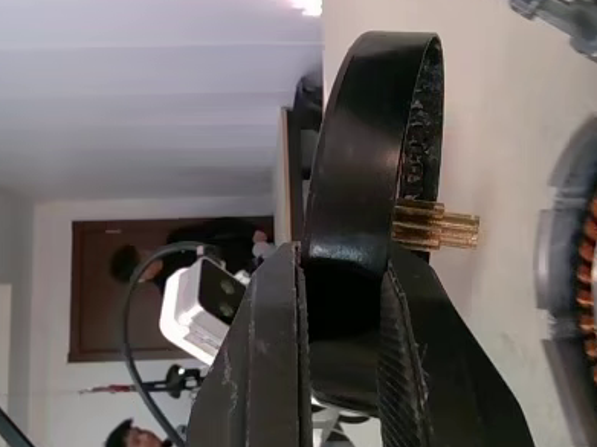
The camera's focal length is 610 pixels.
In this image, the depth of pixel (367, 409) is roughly 4.0 in.
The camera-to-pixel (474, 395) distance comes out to 2.7 in.
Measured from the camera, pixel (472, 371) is 2.8 in away.
